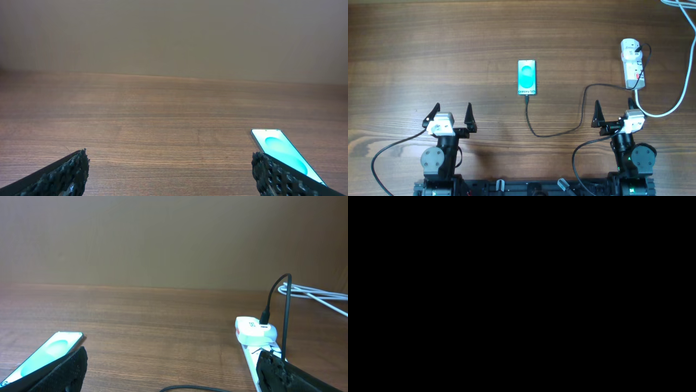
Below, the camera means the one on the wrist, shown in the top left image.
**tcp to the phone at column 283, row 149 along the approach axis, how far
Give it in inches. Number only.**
8

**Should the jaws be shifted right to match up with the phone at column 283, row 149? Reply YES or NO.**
YES.

